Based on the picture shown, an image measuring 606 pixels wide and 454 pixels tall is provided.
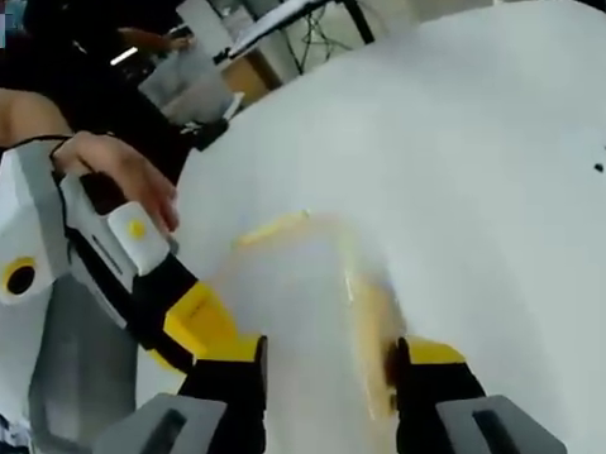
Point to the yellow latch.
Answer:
[377, 326]

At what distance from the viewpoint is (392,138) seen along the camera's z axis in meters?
0.264

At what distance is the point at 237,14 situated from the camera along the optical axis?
3.914m

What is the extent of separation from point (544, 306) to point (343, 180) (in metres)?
0.214

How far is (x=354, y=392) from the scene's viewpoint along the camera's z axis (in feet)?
0.502

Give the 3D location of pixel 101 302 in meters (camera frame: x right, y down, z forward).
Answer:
(-0.137, 0.051, 0.139)

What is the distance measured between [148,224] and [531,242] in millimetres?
231

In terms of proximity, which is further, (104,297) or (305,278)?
(305,278)

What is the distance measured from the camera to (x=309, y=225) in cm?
25.8

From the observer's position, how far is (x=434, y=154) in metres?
0.223

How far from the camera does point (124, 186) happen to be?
114 mm

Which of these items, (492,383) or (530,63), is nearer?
(492,383)

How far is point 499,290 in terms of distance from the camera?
136 millimetres

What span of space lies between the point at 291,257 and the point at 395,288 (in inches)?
4.08

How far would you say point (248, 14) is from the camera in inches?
156.26

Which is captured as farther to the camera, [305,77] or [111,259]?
[305,77]

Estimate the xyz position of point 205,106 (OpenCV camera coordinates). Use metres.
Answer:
(-0.396, -0.473, 0.946)

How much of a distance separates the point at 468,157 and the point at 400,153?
69 mm
